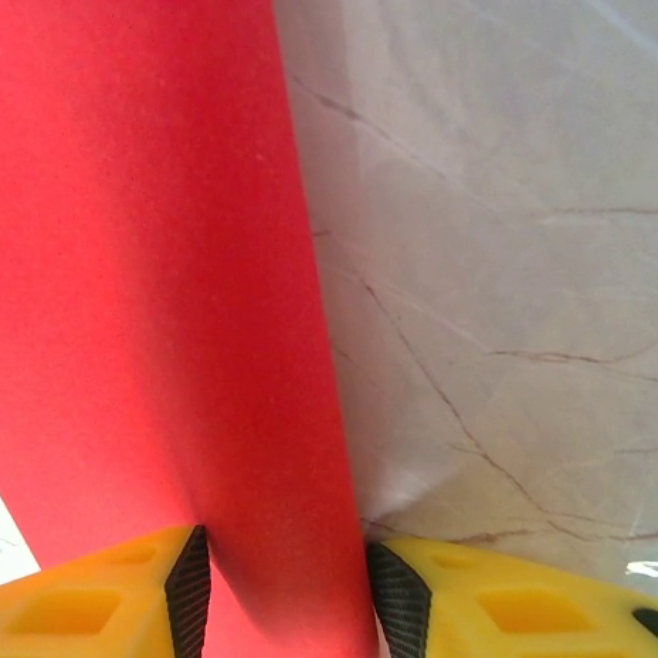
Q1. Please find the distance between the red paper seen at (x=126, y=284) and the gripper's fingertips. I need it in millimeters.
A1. 52 mm

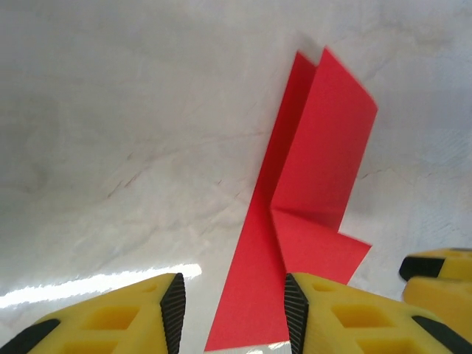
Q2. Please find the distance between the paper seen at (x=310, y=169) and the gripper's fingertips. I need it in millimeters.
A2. 126 mm

